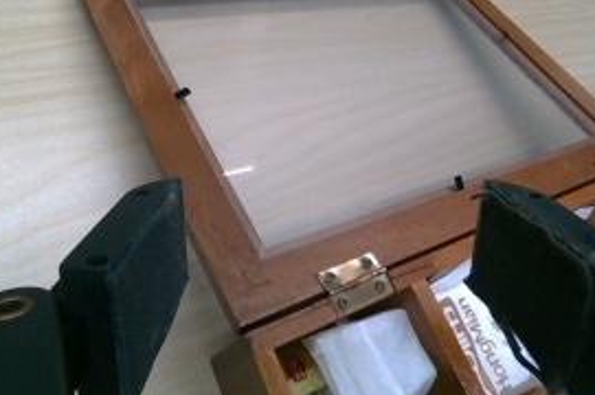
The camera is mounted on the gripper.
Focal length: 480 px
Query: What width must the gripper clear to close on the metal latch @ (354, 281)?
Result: 0.015 m
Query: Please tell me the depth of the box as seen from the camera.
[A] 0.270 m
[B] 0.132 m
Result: [A]
